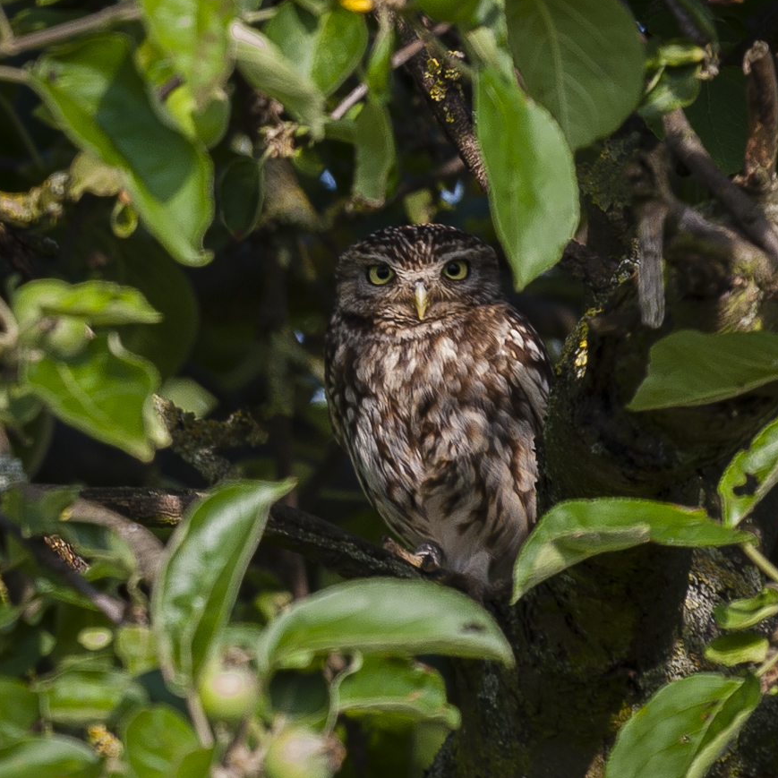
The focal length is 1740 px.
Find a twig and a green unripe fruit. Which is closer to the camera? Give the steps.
Twig: pixel (741, 213), depth ≈ 84.8 cm
Green unripe fruit: pixel (298, 761), depth ≈ 67.9 cm
Depths: 67.9 < 84.8
Answer: green unripe fruit
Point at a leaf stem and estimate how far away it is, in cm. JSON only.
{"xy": [777, 575], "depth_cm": 79.3}
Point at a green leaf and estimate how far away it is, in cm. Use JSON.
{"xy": [739, 365], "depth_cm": 78.1}
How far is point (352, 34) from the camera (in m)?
0.773
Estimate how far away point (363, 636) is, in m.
0.718
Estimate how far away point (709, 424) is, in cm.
91.6
